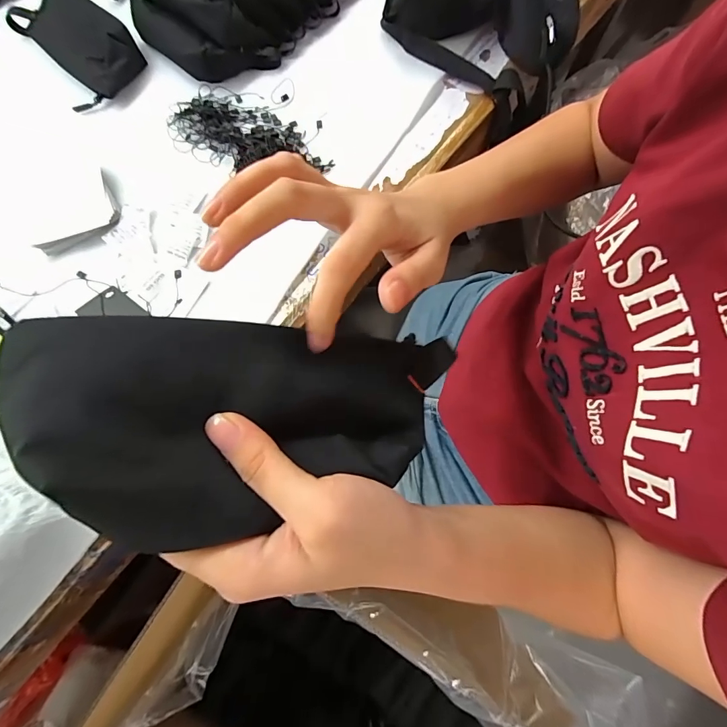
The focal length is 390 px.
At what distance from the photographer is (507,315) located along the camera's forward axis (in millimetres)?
336

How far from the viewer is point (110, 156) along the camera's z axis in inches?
19.42

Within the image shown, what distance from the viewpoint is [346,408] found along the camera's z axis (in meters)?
0.200

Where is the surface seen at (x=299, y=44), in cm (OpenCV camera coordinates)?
(-8.7, -44.1, 51.2)

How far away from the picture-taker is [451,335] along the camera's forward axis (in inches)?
18.32

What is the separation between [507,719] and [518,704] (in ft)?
0.084

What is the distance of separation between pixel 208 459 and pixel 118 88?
58.9 centimetres

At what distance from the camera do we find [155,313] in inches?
17.64

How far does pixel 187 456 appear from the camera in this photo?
0.508 ft

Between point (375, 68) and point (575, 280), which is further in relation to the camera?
point (375, 68)

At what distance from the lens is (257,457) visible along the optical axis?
0.160m

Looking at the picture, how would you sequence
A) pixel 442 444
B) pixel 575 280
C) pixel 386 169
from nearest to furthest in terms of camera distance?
pixel 575 280
pixel 442 444
pixel 386 169

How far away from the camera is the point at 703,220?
0.598ft

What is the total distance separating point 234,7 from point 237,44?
0.040 metres

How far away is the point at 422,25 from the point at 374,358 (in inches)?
20.21

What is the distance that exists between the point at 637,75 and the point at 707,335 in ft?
0.684

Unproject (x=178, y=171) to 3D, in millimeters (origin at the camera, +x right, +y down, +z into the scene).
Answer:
(-233, -245, 483)

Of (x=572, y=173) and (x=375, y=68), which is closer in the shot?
(x=572, y=173)

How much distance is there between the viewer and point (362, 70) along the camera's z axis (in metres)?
0.512

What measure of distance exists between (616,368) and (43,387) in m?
0.270

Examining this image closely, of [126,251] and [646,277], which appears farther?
[126,251]

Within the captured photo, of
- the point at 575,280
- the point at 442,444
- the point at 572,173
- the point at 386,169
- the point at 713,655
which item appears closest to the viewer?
the point at 713,655

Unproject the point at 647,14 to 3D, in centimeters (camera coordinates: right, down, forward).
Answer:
(111.3, -137.1, 142.0)
